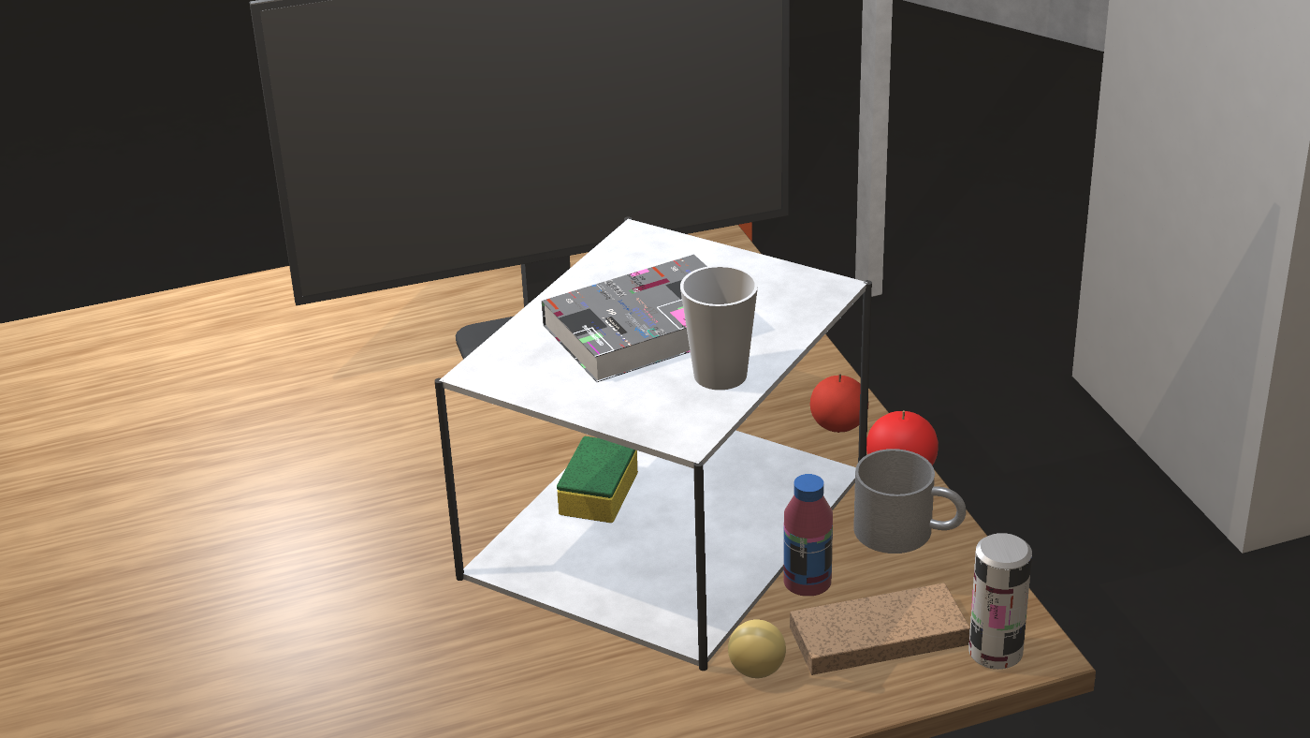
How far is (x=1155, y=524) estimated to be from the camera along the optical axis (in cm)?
352.1

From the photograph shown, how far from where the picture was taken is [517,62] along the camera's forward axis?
227.8 centimetres

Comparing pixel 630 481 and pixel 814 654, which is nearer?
pixel 814 654

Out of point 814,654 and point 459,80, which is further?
point 459,80

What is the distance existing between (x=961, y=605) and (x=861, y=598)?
4.21 inches

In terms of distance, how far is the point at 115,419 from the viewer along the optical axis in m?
2.415

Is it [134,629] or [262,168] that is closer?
[134,629]

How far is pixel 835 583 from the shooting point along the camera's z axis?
2124 mm

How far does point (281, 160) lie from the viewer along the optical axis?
225.5cm

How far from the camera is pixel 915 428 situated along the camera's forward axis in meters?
2.229

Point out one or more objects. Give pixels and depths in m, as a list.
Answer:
- sponge (596,480): 2.204 m
- ball (757,648): 1.974 m

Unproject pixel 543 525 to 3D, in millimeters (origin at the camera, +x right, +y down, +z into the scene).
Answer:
(-120, 169, 2208)

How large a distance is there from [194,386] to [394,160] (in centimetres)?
40.4

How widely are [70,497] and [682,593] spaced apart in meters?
0.710

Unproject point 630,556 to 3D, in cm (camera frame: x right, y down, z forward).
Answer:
(-2.6, 19.8, 215.9)

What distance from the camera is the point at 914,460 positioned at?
2182 millimetres

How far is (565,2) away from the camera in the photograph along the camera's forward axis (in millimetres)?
2257

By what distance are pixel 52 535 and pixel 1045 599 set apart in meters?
1.735
